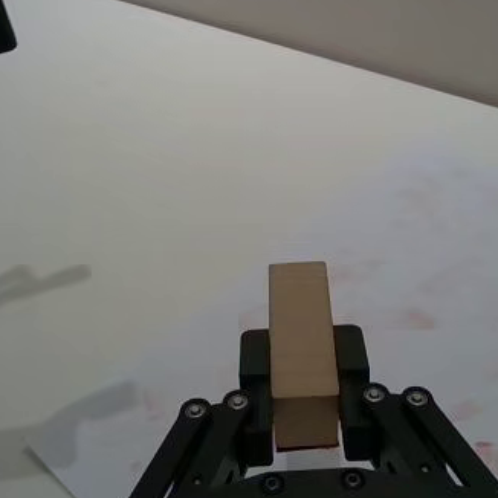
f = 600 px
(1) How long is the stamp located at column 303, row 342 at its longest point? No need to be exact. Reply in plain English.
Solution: I'd put the stamp located at column 303, row 342 at 2 in.
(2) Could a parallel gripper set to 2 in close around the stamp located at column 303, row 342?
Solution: yes
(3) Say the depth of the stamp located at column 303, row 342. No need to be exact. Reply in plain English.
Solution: About 7 in.
